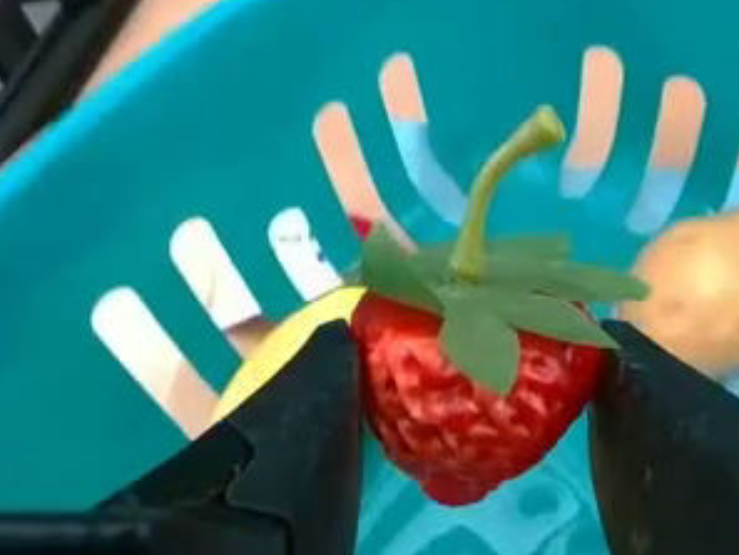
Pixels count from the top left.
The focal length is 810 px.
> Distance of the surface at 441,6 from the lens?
224 mm
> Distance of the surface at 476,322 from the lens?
92 mm
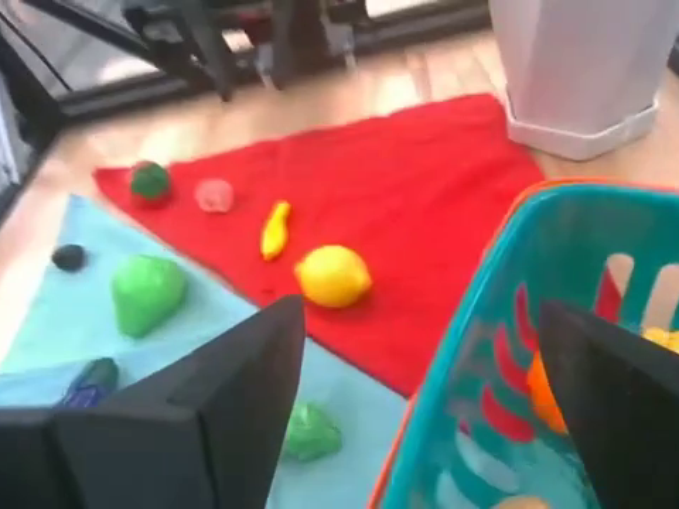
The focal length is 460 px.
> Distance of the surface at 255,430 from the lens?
78 mm
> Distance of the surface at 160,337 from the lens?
355 mm
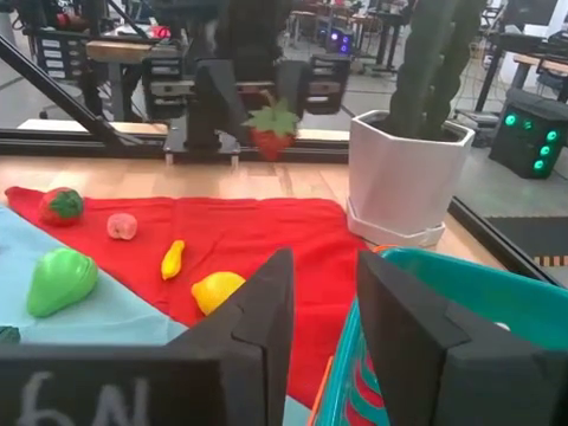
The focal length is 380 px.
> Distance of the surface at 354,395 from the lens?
268 mm
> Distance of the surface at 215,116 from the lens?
328 mm
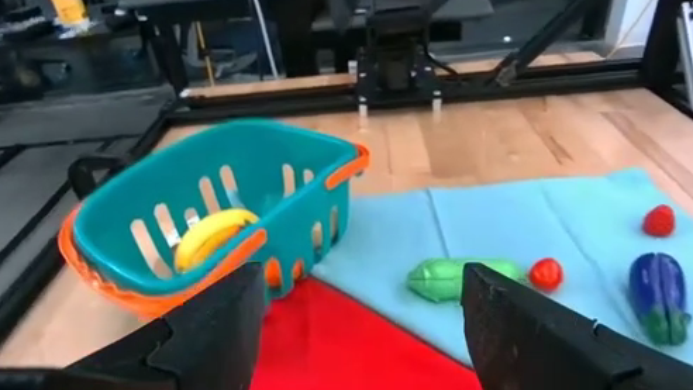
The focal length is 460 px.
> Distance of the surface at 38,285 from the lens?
411 mm
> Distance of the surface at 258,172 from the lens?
473 mm
